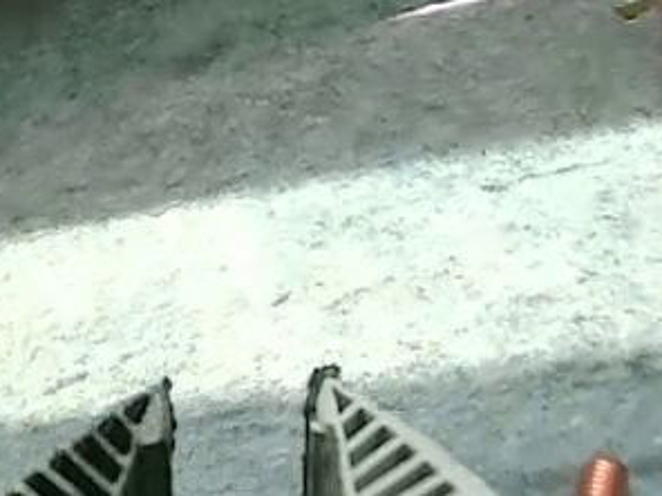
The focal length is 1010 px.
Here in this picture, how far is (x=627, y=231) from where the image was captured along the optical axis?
270mm

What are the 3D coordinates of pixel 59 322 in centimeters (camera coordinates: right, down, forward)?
(-7.7, 2.1, 28.1)

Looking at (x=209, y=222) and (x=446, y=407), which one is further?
(x=209, y=222)

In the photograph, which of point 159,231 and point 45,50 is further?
point 45,50

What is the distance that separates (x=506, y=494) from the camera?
0.754 feet

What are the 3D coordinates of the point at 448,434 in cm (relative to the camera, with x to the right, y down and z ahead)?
(2.7, 4.4, 24.1)

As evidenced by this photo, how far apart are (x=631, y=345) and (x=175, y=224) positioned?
0.429ft

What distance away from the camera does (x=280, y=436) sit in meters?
0.25

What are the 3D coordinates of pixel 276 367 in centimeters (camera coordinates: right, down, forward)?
(-1.4, 3.1, 26.0)

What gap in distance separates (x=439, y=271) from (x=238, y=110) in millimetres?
94

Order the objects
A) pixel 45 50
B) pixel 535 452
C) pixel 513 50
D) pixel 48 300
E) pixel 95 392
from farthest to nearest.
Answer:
1. pixel 45 50
2. pixel 513 50
3. pixel 48 300
4. pixel 95 392
5. pixel 535 452

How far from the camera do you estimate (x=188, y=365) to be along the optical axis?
0.868ft

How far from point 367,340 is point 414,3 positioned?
5.34 inches

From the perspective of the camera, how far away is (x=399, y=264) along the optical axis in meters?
0.27

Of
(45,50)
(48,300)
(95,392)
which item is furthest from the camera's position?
(45,50)

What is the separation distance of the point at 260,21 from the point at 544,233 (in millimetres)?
135

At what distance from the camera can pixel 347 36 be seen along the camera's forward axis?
1.110 ft

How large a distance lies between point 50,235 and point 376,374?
115 millimetres

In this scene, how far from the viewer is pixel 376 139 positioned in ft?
1.00

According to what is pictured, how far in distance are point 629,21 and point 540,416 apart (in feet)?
0.46

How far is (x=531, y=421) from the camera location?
0.786 feet

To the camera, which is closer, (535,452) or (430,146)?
(535,452)

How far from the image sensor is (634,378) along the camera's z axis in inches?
9.55
